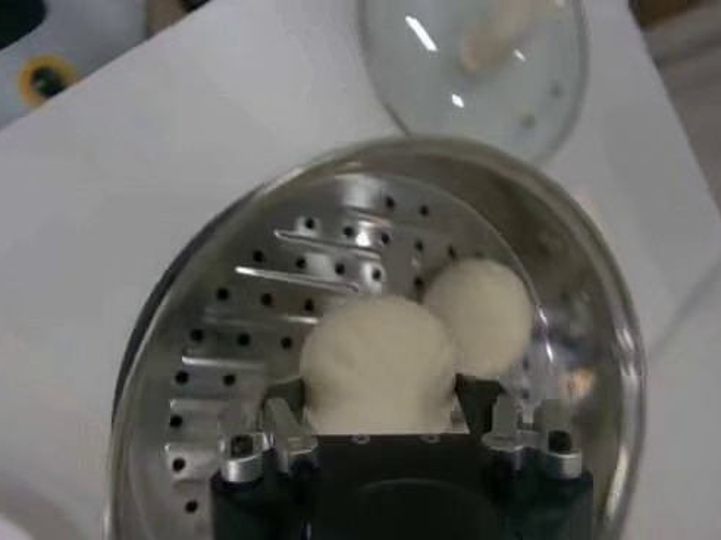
Prompt: Tell me if the neighbour bun at (479, 308) is nearer to the camera than 4.8 inches. (Y/N)
Response: N

Prompt: Tell me if the spot at pixel (674, 411) is farther away than the spot at pixel (160, 109). (Y/N)
Response: Y

Prompt: distance the neighbour bun at (479, 308) and the spot at pixel (160, 109)
Use inches.
Response: 11.6 inches

Prompt: For this image, determine the depth of the spot at pixel (119, 462). Use inches.
Response: 8.2 inches

Prompt: What's the range from the camera to the spot at pixel (59, 414), in inches?
Response: 14.2 inches

Prompt: Please report the distance between the lens and the spot at pixel (206, 203). Use inches.
Response: 15.8 inches

Prompt: For this image, determine the depth of the spot at pixel (508, 30). Use inches.
Response: 17.7 inches

Prompt: Tell me how far into the scene the spot at pixel (453, 38) sits, measured from the camera. Use inches.
Response: 19.3 inches

